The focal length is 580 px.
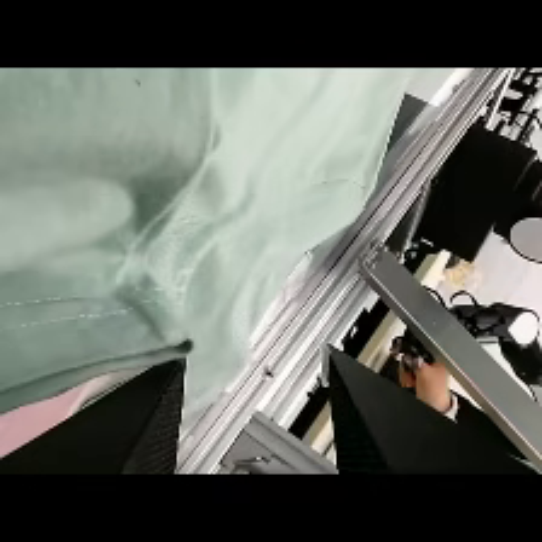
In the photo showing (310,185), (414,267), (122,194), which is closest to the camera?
(122,194)

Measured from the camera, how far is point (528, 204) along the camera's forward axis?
56.7cm

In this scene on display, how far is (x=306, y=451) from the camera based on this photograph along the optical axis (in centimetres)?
43.5

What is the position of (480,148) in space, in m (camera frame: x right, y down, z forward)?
(0.228, -0.132, 0.583)

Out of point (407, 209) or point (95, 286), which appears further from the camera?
point (407, 209)

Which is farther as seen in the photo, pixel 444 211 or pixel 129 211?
pixel 444 211

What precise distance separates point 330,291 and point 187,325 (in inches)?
9.92

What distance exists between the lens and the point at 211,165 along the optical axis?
215mm

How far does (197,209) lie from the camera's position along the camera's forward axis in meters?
0.224

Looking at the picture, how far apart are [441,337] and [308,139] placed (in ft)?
0.864

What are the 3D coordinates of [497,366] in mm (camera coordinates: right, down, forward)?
(199, 70, 474)

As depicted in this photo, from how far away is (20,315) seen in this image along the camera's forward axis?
0.170 meters

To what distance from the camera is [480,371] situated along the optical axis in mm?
466

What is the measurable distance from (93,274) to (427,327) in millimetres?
353

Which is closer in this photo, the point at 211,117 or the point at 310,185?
the point at 211,117

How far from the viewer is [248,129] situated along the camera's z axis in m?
0.224

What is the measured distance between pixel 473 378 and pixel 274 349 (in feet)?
0.521

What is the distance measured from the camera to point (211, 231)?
0.805 ft

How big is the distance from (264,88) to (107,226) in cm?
8.3

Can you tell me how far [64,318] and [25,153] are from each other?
6.7 cm

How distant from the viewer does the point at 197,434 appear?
1.382 feet

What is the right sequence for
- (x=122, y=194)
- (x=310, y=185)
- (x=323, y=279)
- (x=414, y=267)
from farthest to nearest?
(x=414, y=267), (x=323, y=279), (x=310, y=185), (x=122, y=194)

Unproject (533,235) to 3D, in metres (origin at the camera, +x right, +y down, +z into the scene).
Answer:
(0.281, -0.045, 0.581)
